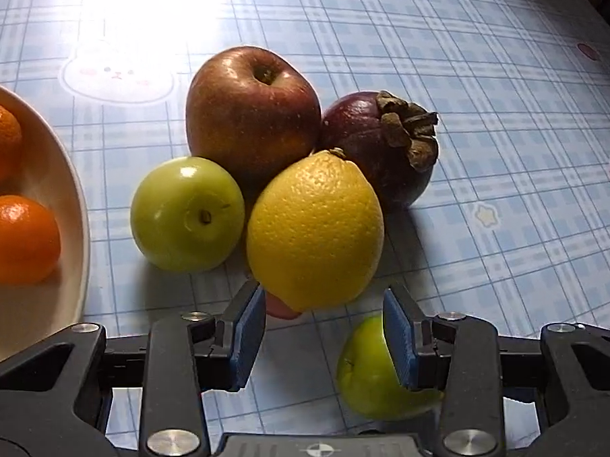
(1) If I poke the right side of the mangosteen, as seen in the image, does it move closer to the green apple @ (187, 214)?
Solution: Yes.
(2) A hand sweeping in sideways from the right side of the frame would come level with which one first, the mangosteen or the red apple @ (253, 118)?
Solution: The mangosteen.
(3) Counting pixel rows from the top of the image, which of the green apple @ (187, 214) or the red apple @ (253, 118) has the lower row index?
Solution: The red apple.
